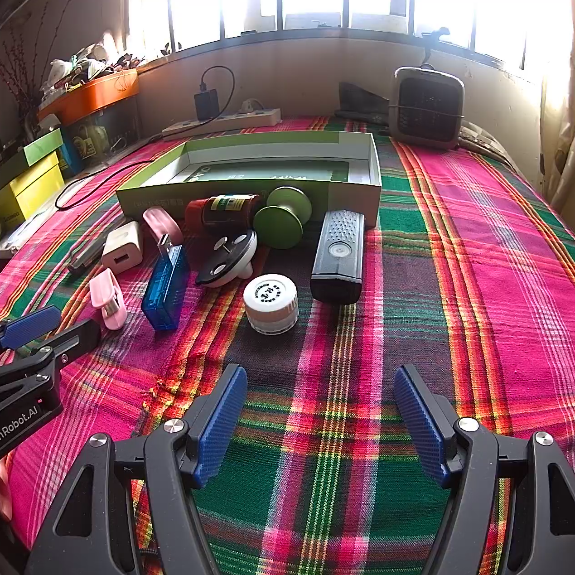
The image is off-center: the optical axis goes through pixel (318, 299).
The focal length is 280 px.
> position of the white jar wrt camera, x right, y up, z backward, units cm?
[-2.2, -0.2, -13.0]
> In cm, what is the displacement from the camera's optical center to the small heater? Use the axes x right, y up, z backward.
[16.4, 28.6, -32.3]
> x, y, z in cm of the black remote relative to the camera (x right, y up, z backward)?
[1.1, 2.3, -14.8]
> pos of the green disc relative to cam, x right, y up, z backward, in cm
[-2.2, 5.1, -16.8]
